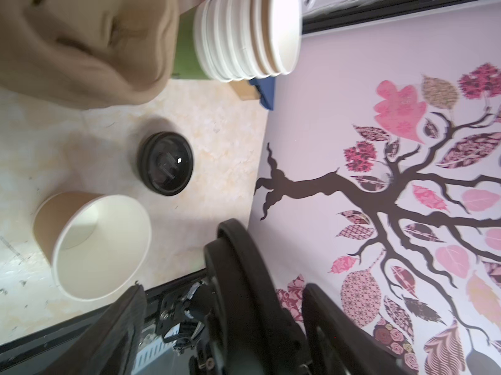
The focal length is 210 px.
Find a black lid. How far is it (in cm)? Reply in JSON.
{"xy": [165, 158], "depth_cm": 32.6}
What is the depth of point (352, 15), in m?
0.655
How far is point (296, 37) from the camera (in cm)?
24.7
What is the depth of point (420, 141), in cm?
54.1
